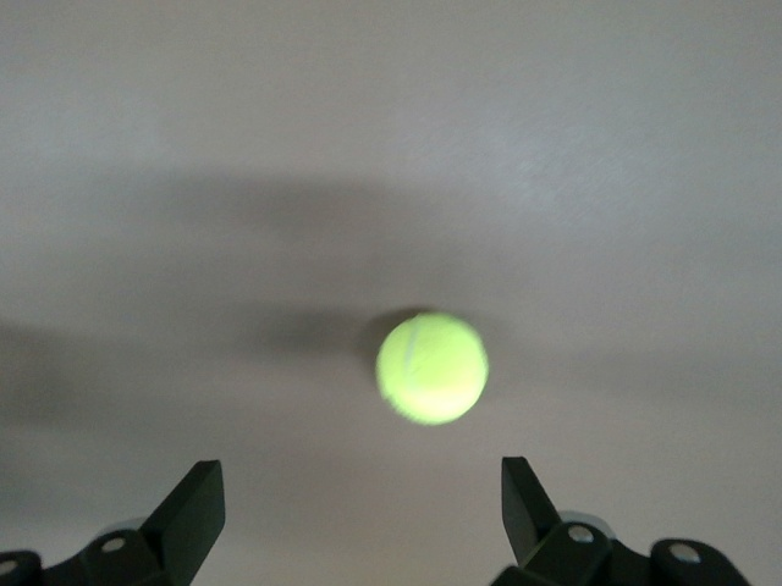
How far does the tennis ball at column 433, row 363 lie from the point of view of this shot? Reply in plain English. Looking through the camera, the tennis ball at column 433, row 363 is about 0.272 m away.
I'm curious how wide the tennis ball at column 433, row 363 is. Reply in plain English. Side to side, the width of the tennis ball at column 433, row 363 is about 0.068 m.
